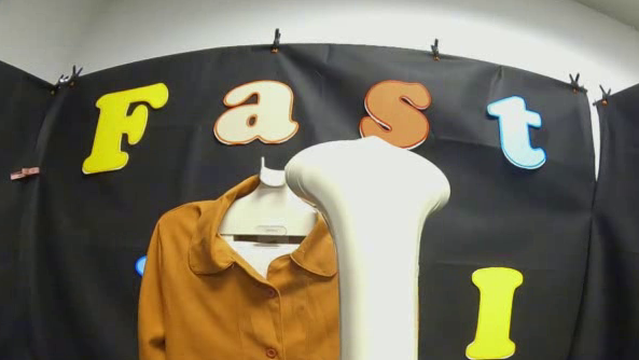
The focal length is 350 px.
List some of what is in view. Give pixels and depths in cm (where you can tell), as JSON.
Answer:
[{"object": "orange-brown button shirt", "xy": [234, 347], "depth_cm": 44.4}, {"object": "white garment steamer", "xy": [374, 326], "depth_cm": 10.8}, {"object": "white hanger", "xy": [267, 216]}]

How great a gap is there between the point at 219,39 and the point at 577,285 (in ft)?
4.893

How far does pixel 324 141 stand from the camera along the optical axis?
3.189 ft

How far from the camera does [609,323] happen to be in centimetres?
71.0

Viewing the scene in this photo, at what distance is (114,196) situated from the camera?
928mm

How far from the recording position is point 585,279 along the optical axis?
828 mm

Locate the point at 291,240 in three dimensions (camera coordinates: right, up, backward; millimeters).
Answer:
(-42, -100, -508)

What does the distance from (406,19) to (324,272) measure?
1075 mm

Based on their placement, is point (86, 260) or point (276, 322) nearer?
point (276, 322)

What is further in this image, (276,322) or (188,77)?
(188,77)

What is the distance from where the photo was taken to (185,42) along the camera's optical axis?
3.670ft

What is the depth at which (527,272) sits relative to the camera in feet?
2.789

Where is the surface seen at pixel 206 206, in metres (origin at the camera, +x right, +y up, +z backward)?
(-0.177, -0.038, -0.536)

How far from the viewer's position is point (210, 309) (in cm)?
46.7

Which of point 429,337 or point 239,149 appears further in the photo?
point 239,149

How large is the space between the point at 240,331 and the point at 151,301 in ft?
0.525

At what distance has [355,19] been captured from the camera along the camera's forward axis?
1.115 metres

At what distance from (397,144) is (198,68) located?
2.247ft
